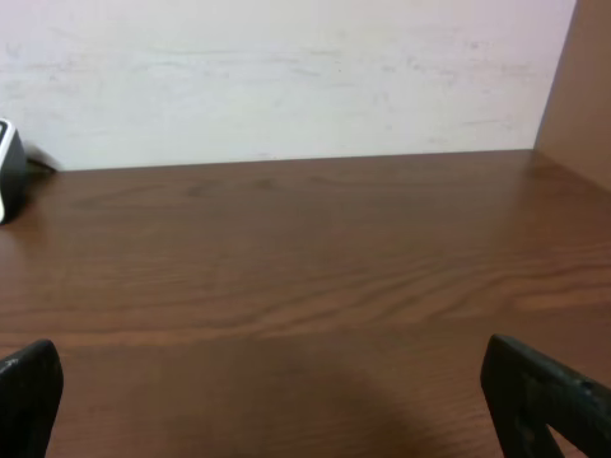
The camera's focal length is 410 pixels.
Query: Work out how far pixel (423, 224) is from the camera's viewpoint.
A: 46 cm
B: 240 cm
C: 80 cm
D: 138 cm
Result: A
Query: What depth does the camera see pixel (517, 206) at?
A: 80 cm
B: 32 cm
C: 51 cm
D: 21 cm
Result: C
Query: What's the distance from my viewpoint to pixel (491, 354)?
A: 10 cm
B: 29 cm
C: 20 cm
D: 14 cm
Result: A
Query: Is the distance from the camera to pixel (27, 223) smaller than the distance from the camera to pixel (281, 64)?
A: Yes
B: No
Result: A
